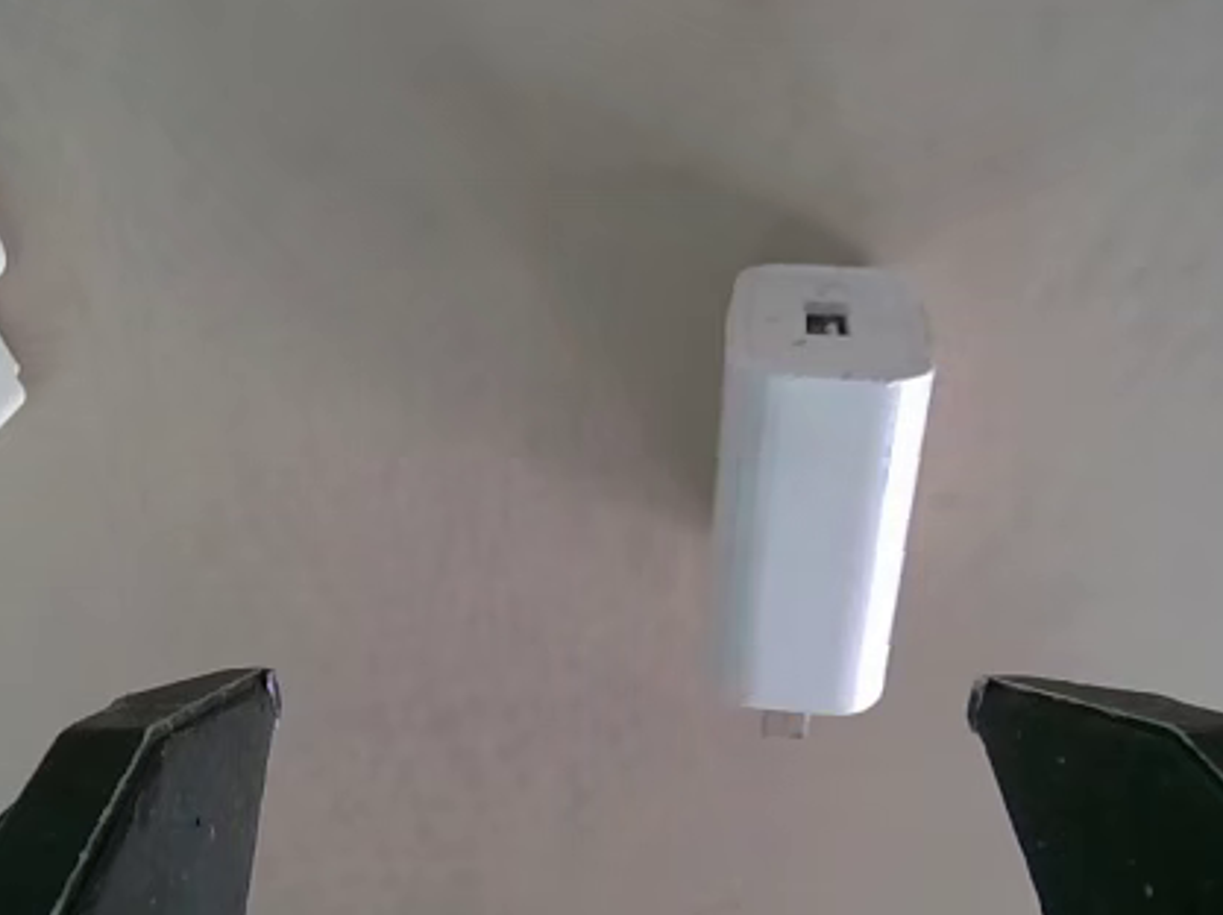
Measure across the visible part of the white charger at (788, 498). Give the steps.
True span ≈ 2.3 cm
Edges: (716, 494), (909, 507)
Apparent span = √((909 - 716)² + (507 - 494)²) = 193 px
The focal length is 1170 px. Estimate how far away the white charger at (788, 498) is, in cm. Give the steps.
Depth = focal length · true span / apparent span = 1170 · 2.3 / 193 = 13.9 cm
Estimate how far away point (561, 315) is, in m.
0.172
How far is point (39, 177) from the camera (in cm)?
17.2
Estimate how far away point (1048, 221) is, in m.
0.155
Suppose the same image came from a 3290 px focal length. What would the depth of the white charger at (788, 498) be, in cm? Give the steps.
Depth = focal length · true span / apparent span = 3290 · 2.3 / 193 = 39.2 cm
